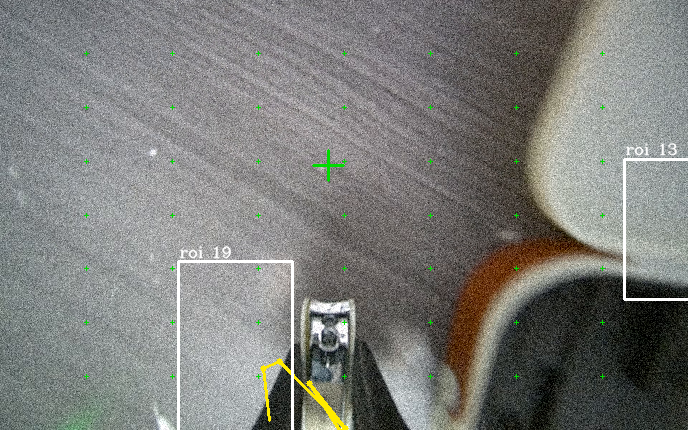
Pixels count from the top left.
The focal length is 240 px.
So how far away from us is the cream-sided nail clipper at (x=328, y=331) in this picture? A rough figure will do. 0.08 m
